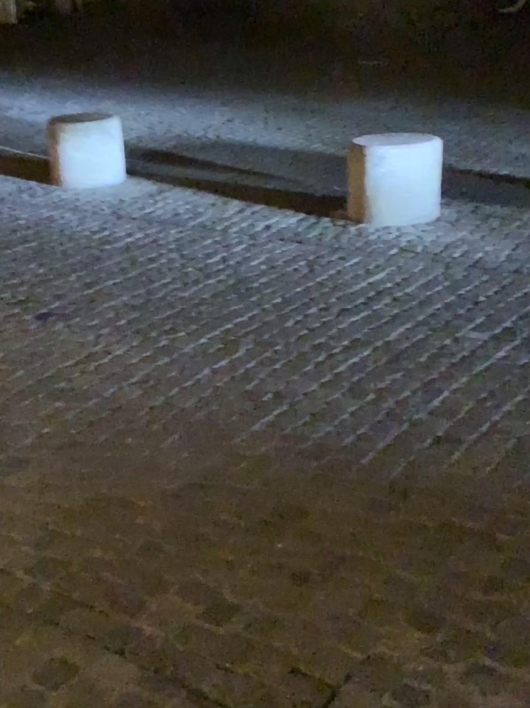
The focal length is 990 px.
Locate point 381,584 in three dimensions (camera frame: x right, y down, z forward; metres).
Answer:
(0.28, 0.55, 2.39)

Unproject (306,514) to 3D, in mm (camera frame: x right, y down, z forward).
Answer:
(112, 430, 2674)

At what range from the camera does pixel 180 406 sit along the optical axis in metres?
3.30

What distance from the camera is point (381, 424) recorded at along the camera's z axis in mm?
3141

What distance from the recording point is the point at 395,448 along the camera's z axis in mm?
2994

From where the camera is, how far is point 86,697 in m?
2.03

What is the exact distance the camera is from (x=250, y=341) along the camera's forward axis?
3832 millimetres

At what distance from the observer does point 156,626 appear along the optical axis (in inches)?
88.7

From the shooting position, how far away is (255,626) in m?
2.25

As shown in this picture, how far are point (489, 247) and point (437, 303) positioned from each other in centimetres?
101

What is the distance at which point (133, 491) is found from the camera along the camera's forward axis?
280cm

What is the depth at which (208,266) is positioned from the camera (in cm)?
479

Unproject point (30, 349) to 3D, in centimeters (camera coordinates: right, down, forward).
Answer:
(-91, -1, 379)
